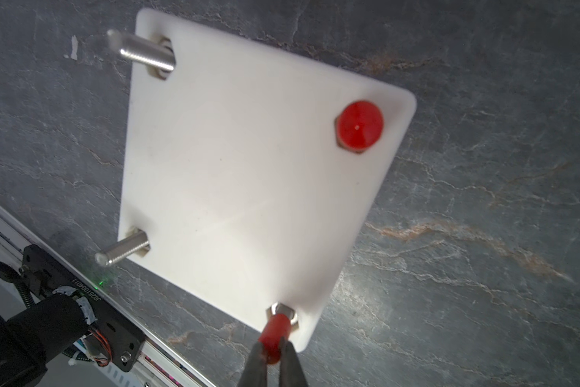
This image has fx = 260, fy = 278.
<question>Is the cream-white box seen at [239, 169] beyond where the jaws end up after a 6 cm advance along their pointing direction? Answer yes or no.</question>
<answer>no</answer>
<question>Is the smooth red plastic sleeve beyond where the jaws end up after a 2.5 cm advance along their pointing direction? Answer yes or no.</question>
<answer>no</answer>
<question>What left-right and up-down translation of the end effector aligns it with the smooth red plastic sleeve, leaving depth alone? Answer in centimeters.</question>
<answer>right 0.2, then up 0.4</answer>
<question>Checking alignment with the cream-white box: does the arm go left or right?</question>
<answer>left</answer>
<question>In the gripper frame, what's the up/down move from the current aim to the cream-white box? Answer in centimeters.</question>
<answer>up 5.7</answer>
